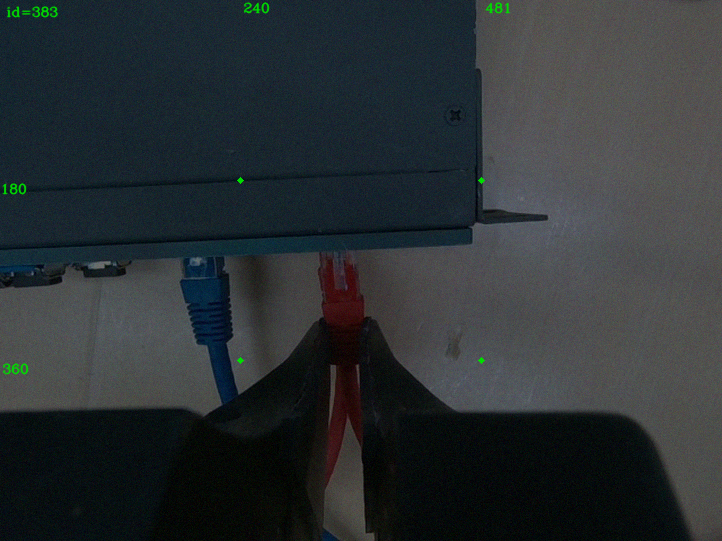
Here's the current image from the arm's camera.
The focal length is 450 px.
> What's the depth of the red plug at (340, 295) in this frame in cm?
about 14.1 cm
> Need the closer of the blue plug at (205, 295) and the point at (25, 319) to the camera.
the blue plug at (205, 295)
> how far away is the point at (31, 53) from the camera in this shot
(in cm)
about 11.6 cm
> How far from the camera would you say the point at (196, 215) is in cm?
about 12.5 cm
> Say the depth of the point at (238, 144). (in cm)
about 12.1 cm
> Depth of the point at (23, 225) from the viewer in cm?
about 12.5 cm
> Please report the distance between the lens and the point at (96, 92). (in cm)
about 11.8 cm
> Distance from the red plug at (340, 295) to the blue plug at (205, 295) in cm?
about 4.2 cm
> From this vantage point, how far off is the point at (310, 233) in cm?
about 12.6 cm
